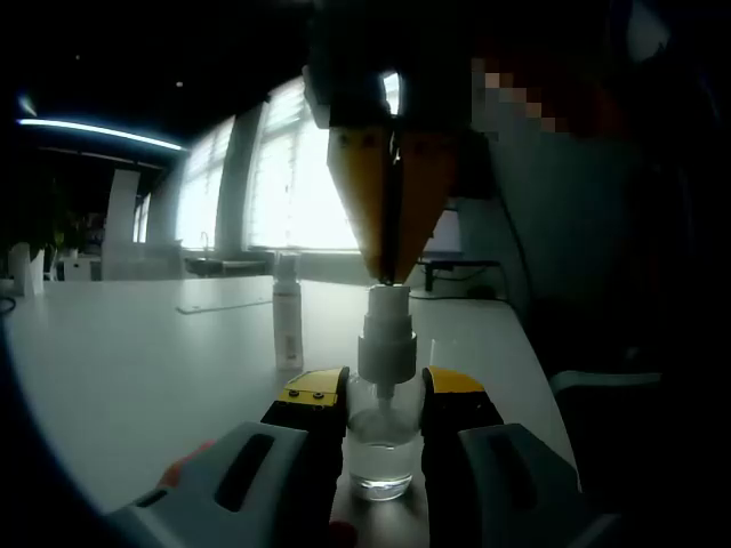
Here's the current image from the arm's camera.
Between the surface at (455, 256) and the surface at (548, 247), the lens is nearest to the surface at (548, 247).
Of the surface at (241, 137) and the surface at (278, 182), the one farther from the camera is the surface at (241, 137).
Measured from the camera, the surface at (329, 388) is 85mm away.
